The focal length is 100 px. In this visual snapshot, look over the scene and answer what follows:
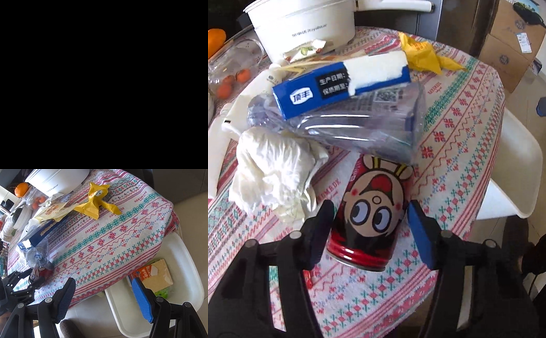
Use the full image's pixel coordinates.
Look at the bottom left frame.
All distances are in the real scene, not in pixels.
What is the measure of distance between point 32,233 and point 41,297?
0.643 ft

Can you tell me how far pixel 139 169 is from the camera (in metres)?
0.314

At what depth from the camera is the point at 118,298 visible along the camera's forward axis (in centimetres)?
26.8

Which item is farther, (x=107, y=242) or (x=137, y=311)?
(x=137, y=311)

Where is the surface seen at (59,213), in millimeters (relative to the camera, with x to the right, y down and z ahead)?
(-124, -111, 251)

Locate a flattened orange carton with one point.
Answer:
(144, 273)

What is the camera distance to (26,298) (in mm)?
168

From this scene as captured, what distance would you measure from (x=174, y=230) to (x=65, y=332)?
703mm

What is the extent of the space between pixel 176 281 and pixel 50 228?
0.439m

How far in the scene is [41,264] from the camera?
0.220m

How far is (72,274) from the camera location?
0.235 metres

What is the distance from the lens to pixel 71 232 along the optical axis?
0.904 ft

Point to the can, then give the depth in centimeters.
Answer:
(44, 272), 24.5 centimeters

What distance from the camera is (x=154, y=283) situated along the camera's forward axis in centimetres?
38.1

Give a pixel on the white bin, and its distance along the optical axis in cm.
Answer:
(188, 268), 19.5 cm

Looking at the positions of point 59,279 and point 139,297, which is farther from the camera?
point 59,279

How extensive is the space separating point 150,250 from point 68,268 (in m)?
0.193

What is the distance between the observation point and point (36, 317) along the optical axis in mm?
59

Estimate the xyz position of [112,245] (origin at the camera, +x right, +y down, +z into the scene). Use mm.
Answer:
(17, -17, 210)

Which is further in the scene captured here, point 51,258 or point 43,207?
point 43,207
